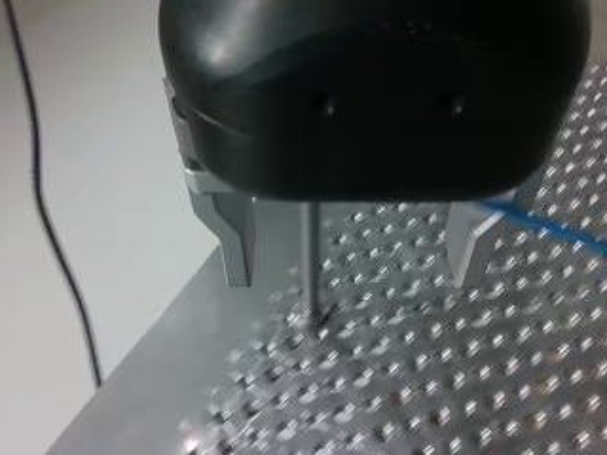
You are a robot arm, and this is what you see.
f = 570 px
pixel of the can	can not visible
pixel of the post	(310, 256)
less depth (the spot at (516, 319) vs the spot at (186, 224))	spot at (516, 319)
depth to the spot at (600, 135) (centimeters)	38.6
